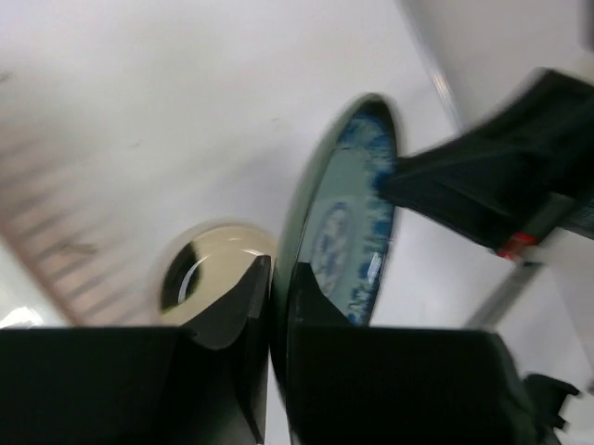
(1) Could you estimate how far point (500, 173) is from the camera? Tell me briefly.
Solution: Point (500, 173) sits 20.4cm from the camera.
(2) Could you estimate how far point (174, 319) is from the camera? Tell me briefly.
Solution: Point (174, 319) sits 36.6cm from the camera.
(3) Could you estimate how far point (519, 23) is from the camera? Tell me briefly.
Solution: Point (519, 23) sits 51.6cm from the camera.
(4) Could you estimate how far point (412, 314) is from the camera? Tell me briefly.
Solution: Point (412, 314) sits 52.6cm from the camera.
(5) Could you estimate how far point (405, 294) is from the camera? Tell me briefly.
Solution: Point (405, 294) sits 52.2cm from the camera.
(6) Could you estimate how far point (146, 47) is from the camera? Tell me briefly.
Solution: Point (146, 47) sits 38.3cm from the camera.
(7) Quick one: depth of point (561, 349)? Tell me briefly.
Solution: In this image, the depth of point (561, 349) is roughly 67.3cm.
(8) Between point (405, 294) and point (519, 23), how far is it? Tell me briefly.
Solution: Point (519, 23) and point (405, 294) sit about 42.1cm from each other.
